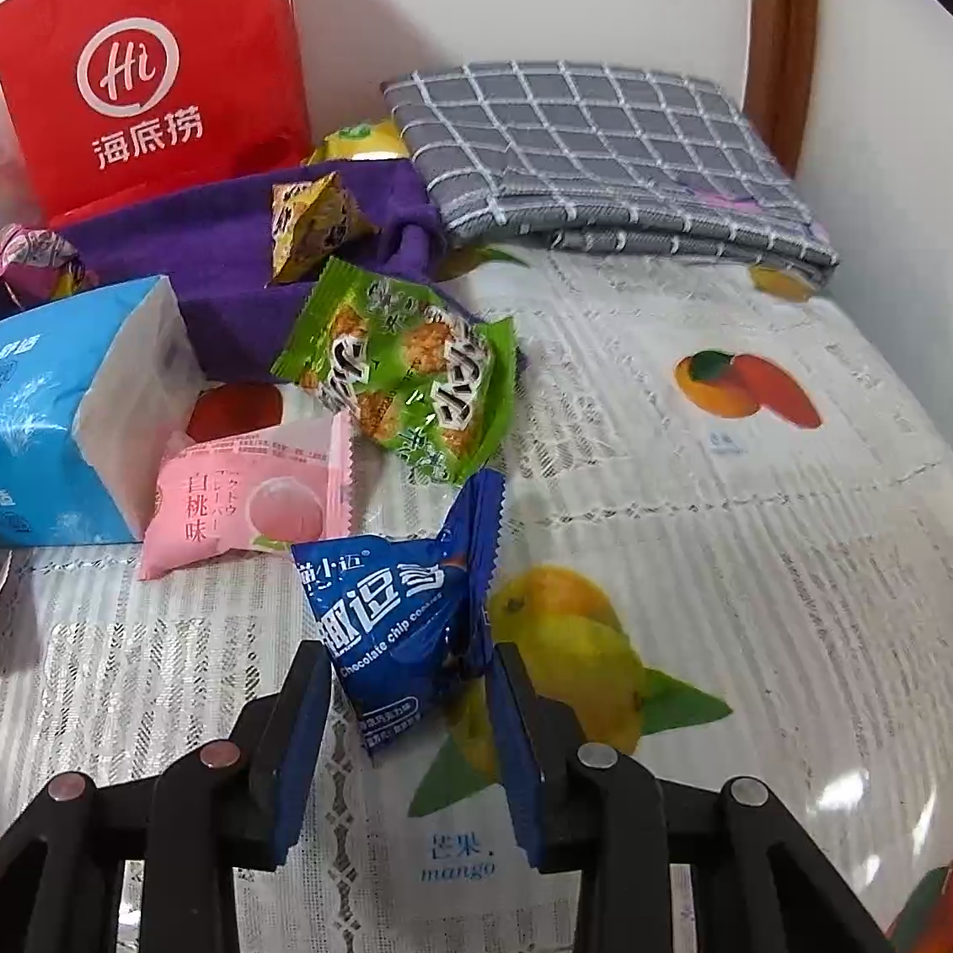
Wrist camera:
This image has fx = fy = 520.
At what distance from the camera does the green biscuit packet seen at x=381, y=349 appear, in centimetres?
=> 15.2
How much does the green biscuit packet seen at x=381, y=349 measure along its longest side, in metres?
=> 0.077
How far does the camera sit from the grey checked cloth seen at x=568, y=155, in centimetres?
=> 28.7
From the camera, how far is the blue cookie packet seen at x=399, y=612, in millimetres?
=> 108
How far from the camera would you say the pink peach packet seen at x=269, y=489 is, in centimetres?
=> 14.6
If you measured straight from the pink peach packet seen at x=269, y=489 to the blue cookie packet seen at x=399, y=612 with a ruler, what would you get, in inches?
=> 2.4
